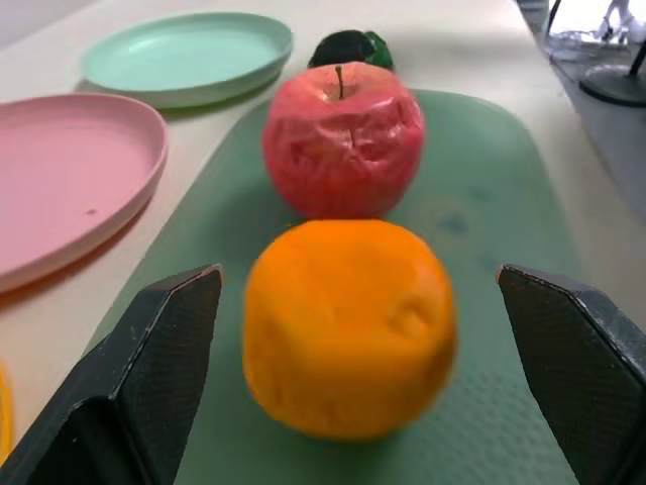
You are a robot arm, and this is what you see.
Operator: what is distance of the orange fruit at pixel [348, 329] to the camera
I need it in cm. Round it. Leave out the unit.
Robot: 10
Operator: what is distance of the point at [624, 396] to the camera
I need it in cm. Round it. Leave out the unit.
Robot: 6
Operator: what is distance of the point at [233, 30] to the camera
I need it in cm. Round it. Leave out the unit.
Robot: 43
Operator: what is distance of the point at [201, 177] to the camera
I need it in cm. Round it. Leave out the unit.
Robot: 25
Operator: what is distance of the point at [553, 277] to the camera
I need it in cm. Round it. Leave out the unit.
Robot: 8
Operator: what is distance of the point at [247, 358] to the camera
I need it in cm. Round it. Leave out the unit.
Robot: 12
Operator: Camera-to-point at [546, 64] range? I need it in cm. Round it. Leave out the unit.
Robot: 35
